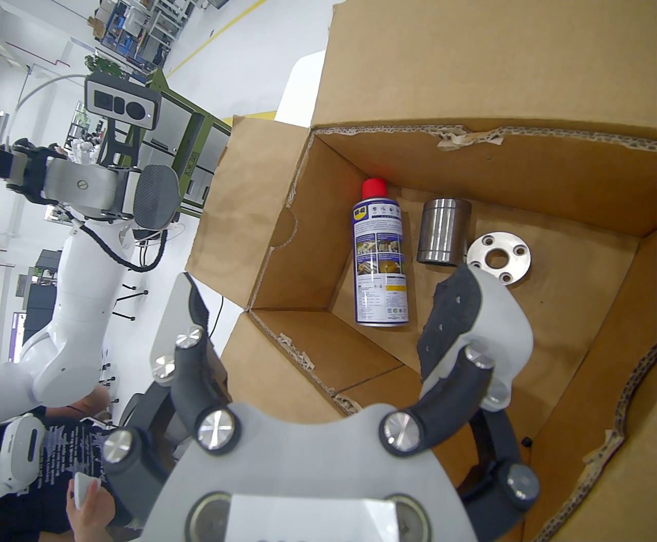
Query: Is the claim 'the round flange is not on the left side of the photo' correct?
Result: yes
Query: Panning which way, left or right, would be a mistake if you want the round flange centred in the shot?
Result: left
